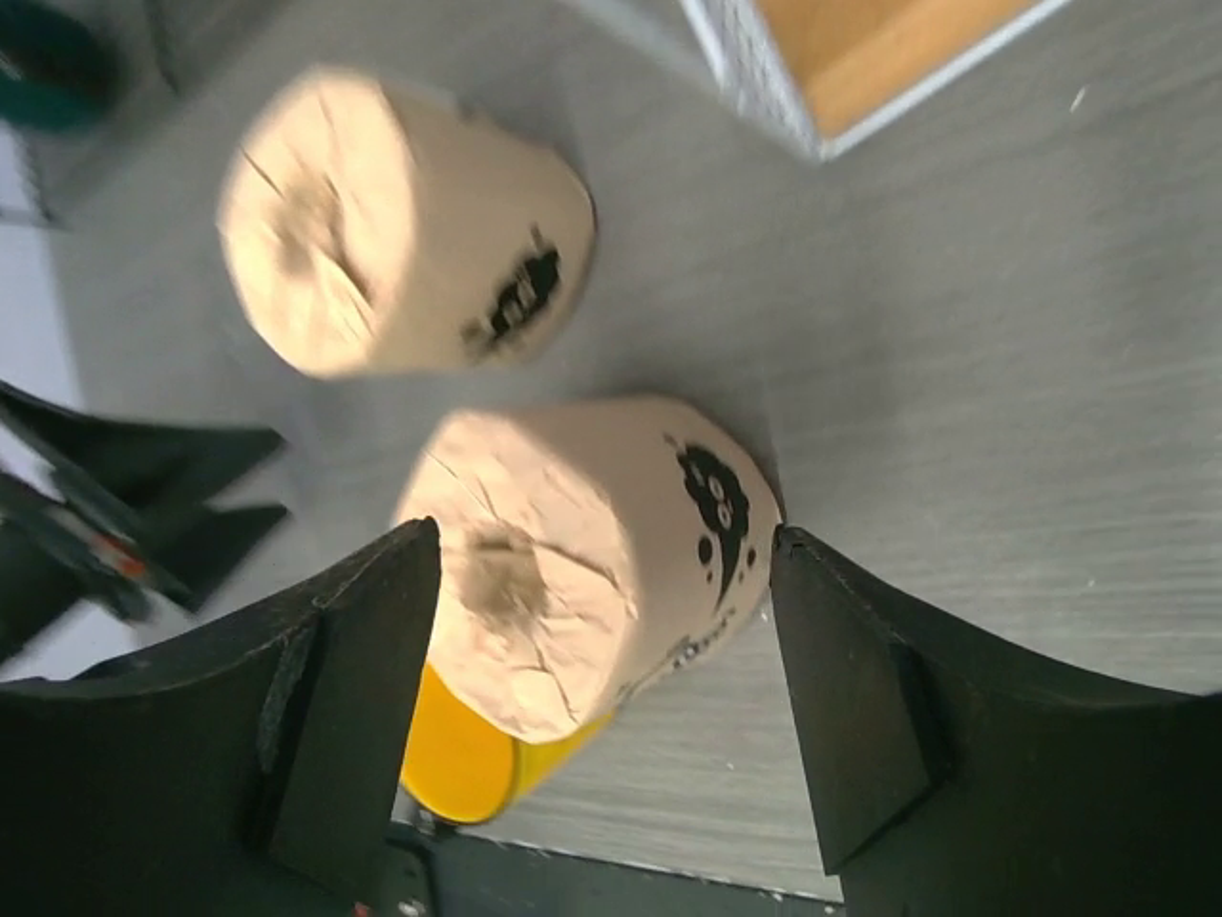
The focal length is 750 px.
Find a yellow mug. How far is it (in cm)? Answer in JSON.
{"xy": [464, 772], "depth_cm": 31.0}
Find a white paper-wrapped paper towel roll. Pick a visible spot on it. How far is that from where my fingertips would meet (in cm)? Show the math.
Where the fingertips would meet: at (599, 548), depth ≈ 14.9 cm
White paper-wrapped paper towel roll: at (401, 237), depth ≈ 24.9 cm
Ahead = object depth - fingertip depth = 24.9 - 14.9 = 10.0 cm
Right of the fingertips ≈ -6.8 cm
Down from the fingertips ≈ -9.1 cm
Distance = sqrt(ahead^2 + right^2 + down^2) = sqrt(10.0^2 + (-6.8)^2 + (-9.1)^2) = 15.1 cm
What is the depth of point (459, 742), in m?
0.313
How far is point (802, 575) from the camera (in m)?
0.126
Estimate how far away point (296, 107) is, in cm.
26.5
